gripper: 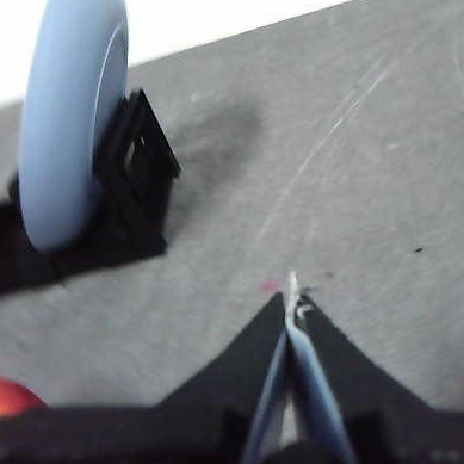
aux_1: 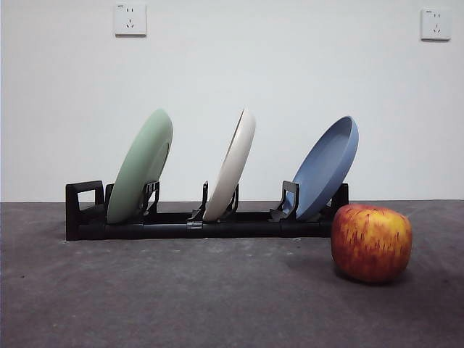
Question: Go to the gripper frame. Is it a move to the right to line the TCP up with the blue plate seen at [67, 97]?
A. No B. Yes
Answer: A

